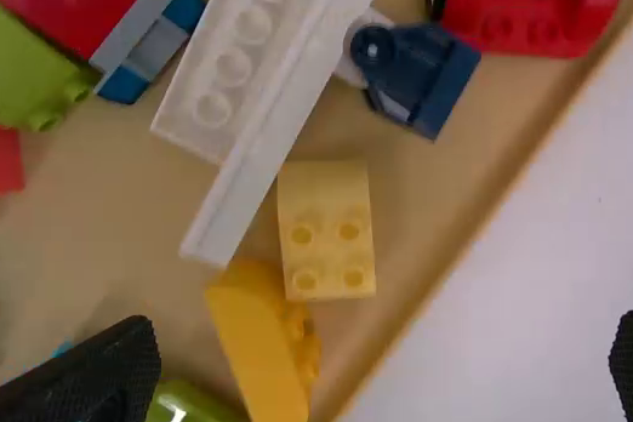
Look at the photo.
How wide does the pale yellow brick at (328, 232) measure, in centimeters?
3.2 cm
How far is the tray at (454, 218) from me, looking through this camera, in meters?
0.185 m
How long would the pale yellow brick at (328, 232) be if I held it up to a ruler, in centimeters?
4.9 cm
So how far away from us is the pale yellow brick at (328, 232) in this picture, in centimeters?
16.4 cm
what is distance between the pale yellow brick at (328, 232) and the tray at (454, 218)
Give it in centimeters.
5.1 cm
